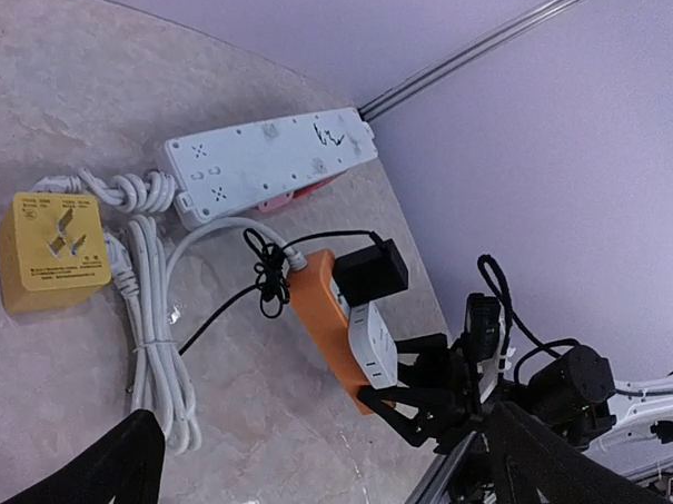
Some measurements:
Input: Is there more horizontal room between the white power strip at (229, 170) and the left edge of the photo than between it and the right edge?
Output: no
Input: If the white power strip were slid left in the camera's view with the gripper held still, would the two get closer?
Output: no
